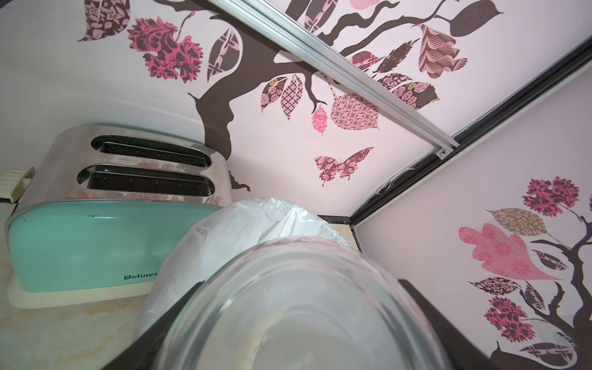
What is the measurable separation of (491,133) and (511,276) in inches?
13.89

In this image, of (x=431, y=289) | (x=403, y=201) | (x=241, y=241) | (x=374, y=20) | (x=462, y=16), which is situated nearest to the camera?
(x=241, y=241)

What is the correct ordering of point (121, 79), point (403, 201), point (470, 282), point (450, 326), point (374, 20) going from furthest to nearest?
point (403, 201) > point (470, 282) > point (374, 20) > point (121, 79) > point (450, 326)

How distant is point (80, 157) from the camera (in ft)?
0.826

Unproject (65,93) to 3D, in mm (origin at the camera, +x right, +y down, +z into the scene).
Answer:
(-311, -105, 273)

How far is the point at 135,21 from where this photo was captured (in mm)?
244

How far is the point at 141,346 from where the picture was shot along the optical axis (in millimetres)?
58

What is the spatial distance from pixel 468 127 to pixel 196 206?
0.731m

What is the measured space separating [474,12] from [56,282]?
2.399 ft

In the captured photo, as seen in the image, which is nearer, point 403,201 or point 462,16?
point 462,16

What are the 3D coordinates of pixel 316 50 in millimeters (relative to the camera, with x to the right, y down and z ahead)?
(26, -168, 290)

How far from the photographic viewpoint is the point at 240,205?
0.221 meters

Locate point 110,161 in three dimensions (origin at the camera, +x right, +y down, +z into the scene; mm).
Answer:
(-244, -20, 265)

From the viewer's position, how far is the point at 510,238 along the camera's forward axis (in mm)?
514

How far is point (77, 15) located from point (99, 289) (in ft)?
1.084

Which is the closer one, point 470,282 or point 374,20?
point 374,20

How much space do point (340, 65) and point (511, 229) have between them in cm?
58.6

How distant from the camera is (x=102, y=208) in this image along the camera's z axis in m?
0.229

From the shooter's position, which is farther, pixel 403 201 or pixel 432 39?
pixel 403 201

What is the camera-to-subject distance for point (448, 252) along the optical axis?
24.07 inches

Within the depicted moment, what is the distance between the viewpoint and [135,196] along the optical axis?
25.2cm

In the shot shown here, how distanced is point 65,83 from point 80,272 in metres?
0.231

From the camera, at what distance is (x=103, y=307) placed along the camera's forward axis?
0.320 m
